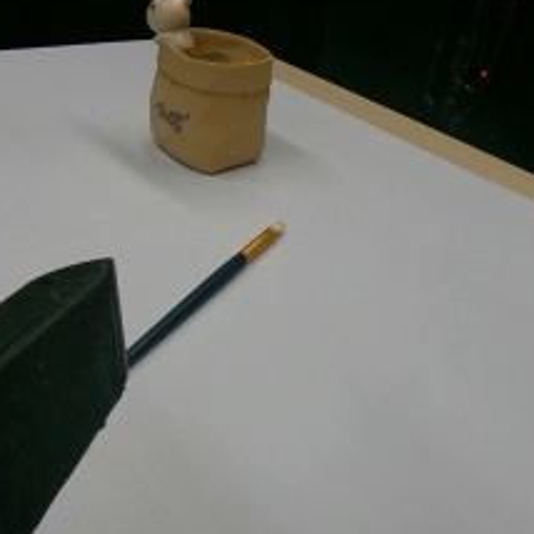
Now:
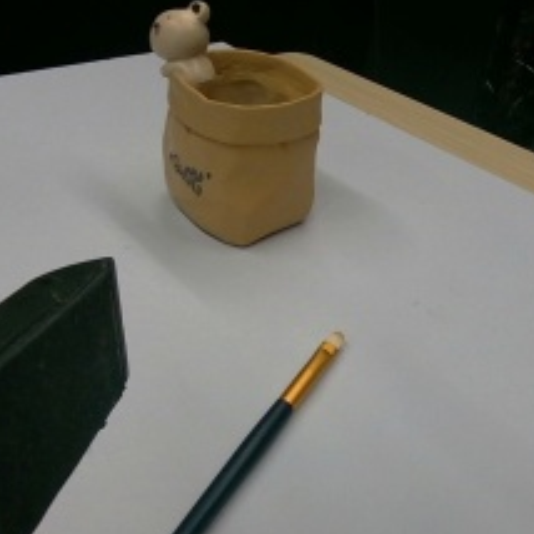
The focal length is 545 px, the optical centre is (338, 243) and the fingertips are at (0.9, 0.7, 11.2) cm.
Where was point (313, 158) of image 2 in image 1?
[265, 111]
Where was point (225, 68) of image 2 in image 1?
[200, 43]
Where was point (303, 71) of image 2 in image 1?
[259, 48]
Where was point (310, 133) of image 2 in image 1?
[264, 89]
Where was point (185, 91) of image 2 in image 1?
[173, 53]
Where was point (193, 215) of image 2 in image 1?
[173, 152]
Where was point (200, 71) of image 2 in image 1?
[183, 40]
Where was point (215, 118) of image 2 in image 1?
[195, 72]
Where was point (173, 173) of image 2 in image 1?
[158, 118]
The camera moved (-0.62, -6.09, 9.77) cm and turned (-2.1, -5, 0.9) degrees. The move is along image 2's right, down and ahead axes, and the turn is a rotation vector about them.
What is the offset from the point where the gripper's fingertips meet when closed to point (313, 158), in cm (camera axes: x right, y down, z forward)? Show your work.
Match in image 1: (265, 111)
Lens distortion: small
With the camera's turn undone = (265, 111) rotated by (2.1, 5, -0.9) degrees = (310, 92)
Parallax in y = 92 - 158 = -66 px
Pixels from centre = 92 - 243 = -151 px
Depth = (focal length * move down - pixels from centre * move ahead) / parallax = (545 * (-6.09) - (-151) * 9.77) / (-66) = (-3319.05 - (-1475.27)) / (-66) = -1843.78 / (-66) = 27.9 cm
Right of the camera = (x - centre x) * depth / focal length = (313 - 338) * 27.9 / 545 = -1.3 cm
Down from the camera = (y - centre y) * depth / focal length = (158 - 243) * 27.9 / 545 = -4.4 cm
From the fingertips = (right, down, depth) - fingertips = (-1.3, -4.4, 27.9) - (0.9, 0.7, 11.2) = (-2.2, -5.1, 16.7) cm
Between the fingers? no
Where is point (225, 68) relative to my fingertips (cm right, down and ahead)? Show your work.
Match in image 1: (200, 43)
Lens distortion: small
With the camera's turn undone = (200, 43) rotated by (2.1, 5, -0.9) degrees = (245, 26)
Parallax in y = 26 - 68 = -42 px
Pixels from centre = 26 - 243 = -217 px
Depth = (focal length * move down - pixels from centre * move ahead) / parallax = (545 * (-6.09) - (-217) * 9.77) / (-42) = (-3319.05 - (-2120.09)) / (-42) = -1198.96 / (-42) = 28.5 cm
Right of the camera = (x - centre x) * depth / focal length = (225 - 338) * 28.5 / 545 = -5.9 cm
Down from the camera = (y - centre y) * depth / focal length = (68 - 243) * 28.5 / 545 = -9.2 cm
From the fingertips = (right, down, depth) - fingertips = (-5.9, -9.2, 28.5) - (0.9, 0.7, 11.2) = (-6.8, -9.9, 17.3) cm
Between the fingers? no
